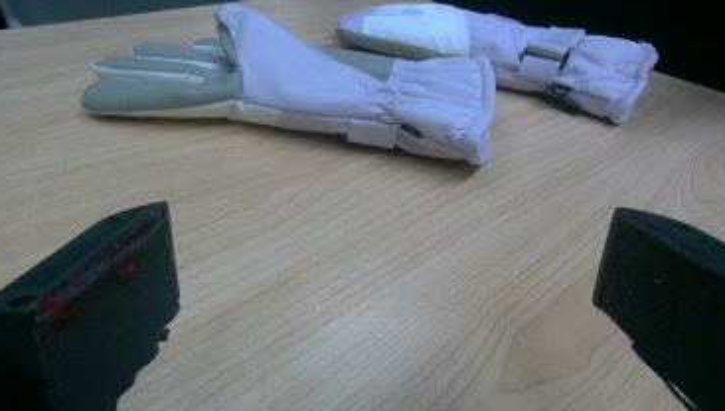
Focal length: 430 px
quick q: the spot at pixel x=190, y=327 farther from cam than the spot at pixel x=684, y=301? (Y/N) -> Y
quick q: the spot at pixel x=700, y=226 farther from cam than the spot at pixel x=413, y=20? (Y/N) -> N
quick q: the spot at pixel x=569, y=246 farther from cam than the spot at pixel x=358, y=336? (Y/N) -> Y
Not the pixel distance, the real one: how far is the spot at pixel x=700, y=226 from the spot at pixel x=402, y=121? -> roughly 156 mm
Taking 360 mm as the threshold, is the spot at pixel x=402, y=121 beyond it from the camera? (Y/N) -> N
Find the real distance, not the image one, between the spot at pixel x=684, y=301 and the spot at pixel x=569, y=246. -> roughly 132 mm
